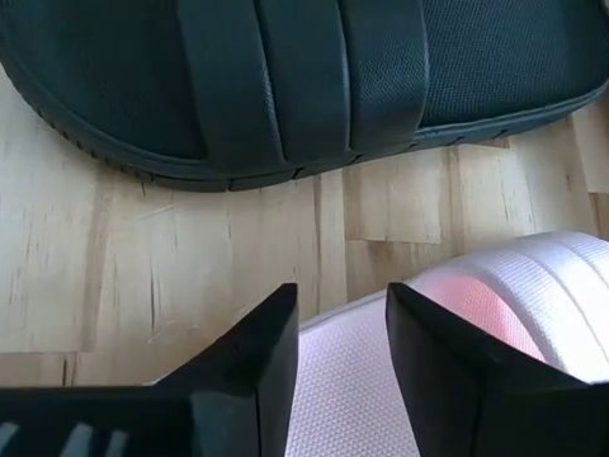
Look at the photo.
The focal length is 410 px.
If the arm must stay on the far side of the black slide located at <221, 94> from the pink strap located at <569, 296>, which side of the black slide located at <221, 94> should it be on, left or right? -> left
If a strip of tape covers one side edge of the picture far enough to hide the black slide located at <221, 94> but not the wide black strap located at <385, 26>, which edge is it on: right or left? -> left
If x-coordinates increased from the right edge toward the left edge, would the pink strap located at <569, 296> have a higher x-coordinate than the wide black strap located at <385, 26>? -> no
